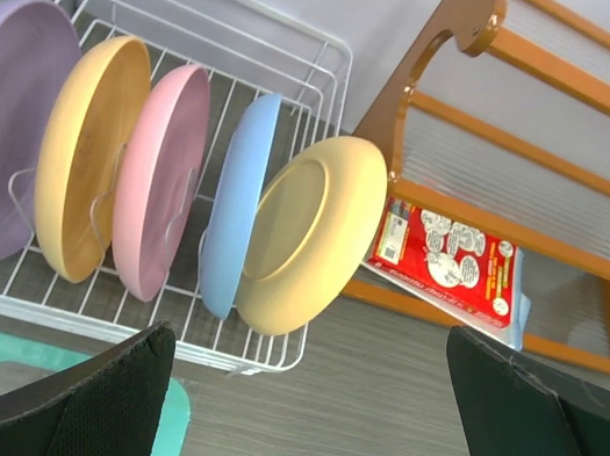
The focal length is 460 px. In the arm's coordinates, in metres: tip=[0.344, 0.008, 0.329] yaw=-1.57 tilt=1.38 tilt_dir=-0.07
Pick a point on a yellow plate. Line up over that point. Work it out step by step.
Yellow plate: at (72, 181)
Where the gripper would land: (187, 451)
Error right in the image ≈ -0.114 m
Error up in the image ≈ 0.138 m
Image right, in the arm's axes = (cos(yaw), sin(yaw)) = (cos(-1.57), sin(-1.57)) = (0.001, -1.000)
Image up, in the arm's axes = (-sin(yaw), cos(yaw)) = (1.000, 0.001)
Move = error right × image right + error up × image up = -0.114 × (0.001, -1.000) + 0.138 × (1.000, 0.001) = (0.138, 0.114) m
New position = tip + move = (0.344, 0.008) + (0.138, 0.114) = (0.482, 0.122) m
Length of the move = √(0.138² + 0.114²) = 0.179 m
Lined up already (within 0.02 m)? 0.179 ≥ 0.02, so no
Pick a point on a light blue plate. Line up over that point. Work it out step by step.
Light blue plate: at (222, 254)
Where the gripper would land: (187, 451)
Error right in the image ≈ -0.013 m, after correcting for the viewing angle (in raw pixels, the point is right of the landing spot)
Error up in the image ≈ 0.110 m
Image right, in the arm's axes = (cos(yaw), sin(yaw)) = (cos(-1.57), sin(-1.57)) = (0.001, -1.000)
Image up, in the arm's axes = (-sin(yaw), cos(yaw)) = (1.000, 0.001)
Move = error right × image right + error up × image up = -0.013 × (0.001, -1.000) + 0.110 × (1.000, 0.001) = (0.110, 0.013) m
New position = tip + move = (0.344, 0.008) + (0.110, 0.013) = (0.454, 0.021) m
Length of the move = √(0.110² + 0.013²) = 0.111 m
Lined up already (within 0.02 m)? 0.111 ≥ 0.02, so no
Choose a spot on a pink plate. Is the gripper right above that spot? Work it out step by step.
Pink plate: at (159, 130)
Where the gripper would land: (187, 451)
Error right in the image ≈ -0.068 m
Error up in the image ≈ 0.164 m
Image right, in the arm's axes = (cos(yaw), sin(yaw)) = (cos(-1.57), sin(-1.57)) = (0.001, -1.000)
Image up, in the arm's axes = (-sin(yaw), cos(yaw)) = (1.000, 0.001)
Move = error right × image right + error up × image up = -0.068 × (0.001, -1.000) + 0.164 × (1.000, 0.001) = (0.164, 0.068) m
New position = tip + move = (0.344, 0.008) + (0.164, 0.068) = (0.508, 0.076) m
Length of the move = √(0.164² + 0.068²) = 0.178 m
Lined up (within 0.02 m)? 0.178 ≥ 0.02, so no
